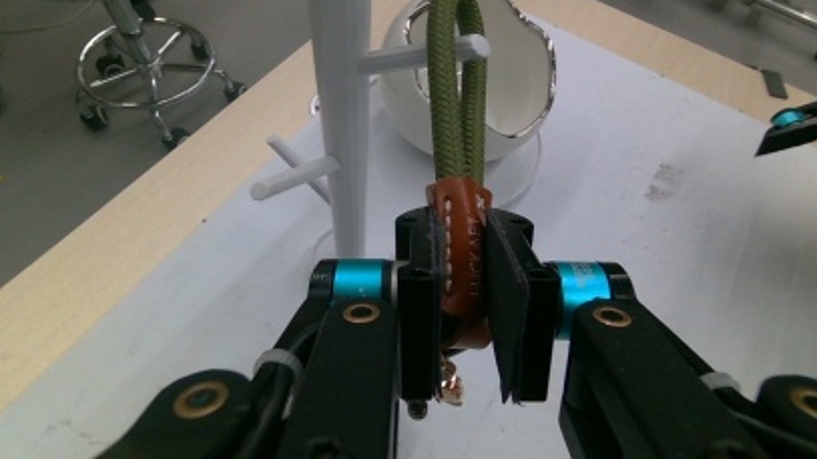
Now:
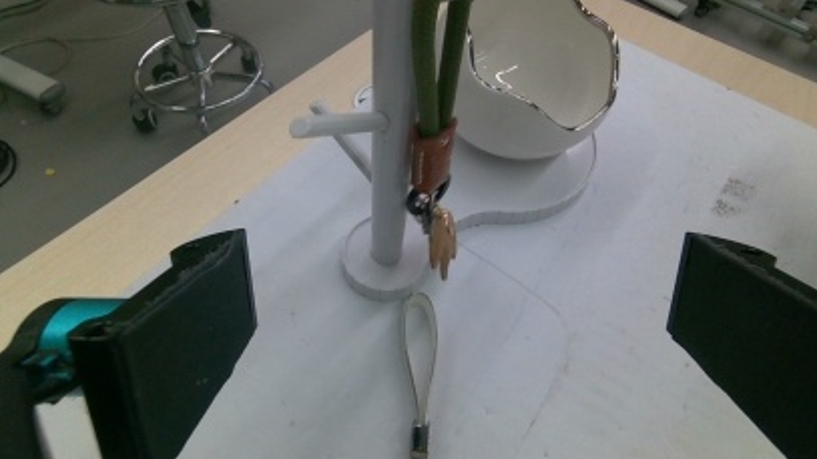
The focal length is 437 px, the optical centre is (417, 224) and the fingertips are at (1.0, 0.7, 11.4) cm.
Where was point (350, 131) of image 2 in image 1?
[307, 179]
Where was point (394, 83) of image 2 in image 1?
[341, 134]
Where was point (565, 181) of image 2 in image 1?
[511, 181]
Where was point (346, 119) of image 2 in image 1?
[301, 172]
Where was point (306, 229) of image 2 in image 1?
[274, 243]
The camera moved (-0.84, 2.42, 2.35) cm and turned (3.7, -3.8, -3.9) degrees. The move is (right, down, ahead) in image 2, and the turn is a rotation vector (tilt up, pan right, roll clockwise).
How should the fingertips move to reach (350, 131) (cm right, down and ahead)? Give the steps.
Match in image 1: (307, 179)
Lens distortion: small
Corrected for the turn = (307, 179) rotated by (-3.7, 3.8, 3.9) degrees = (340, 202)
Parallax in y = 202 - 131 = 71 px
Pixels from centre = 202 - 224 = -22 px
Depth = (focal length · move down - pixels from centre · move ahead) / parallax = (437 · 2.42 - (-22) · 2.35) / 71 = (1057.54 - (-51.7)) / 71 = 1109.24 / 71 = 15.6 cm
Right of the camera = (x - centre x) · depth / focal length = (350 - 417) · 15.6 / 437 = -2.4 cm
Down from the camera = (y - centre y) · depth / focal length = (131 - 224) · 15.6 / 437 = -3.3 cm
From the fingertips = (right, down, depth) - fingertips = (-2.4, -3.3, 15.6) - (1.0, 0.7, 11.4) = (-3.4, -4.0, 4.2) cm
Would closing now pinch that exact spot? no
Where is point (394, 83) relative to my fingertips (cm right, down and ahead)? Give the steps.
Match in image 1: (341, 134)
Lens distortion: small
Corrected for the turn = (341, 134) rotated by (-3.7, 3.8, 3.9) degrees = (376, 160)
Parallax in y = 160 - 83 = 77 px
Pixels from centre = 160 - 224 = -64 px
Depth = (focal length · move down - pixels from centre · move ahead) / parallax = (437 · 2.42 - (-64) · 2.35) / 77 = (1057.54 - (-150.4)) / 77 = 1207.94 / 77 = 15.7 cm
Right of the camera = (x - centre x) · depth / focal length = (394 - 417) · 15.7 / 437 = -0.8 cm
Down from the camera = (y - centre y) · depth / focal length = (83 - 224) · 15.7 / 437 = -5.1 cm
From the fingertips = (right, down, depth) - fingertips = (-0.8, -5.1, 15.7) - (1.0, 0.7, 11.4) = (-1.8, -5.8, 4.3) cm
Would closing now pinch that exact spot? no
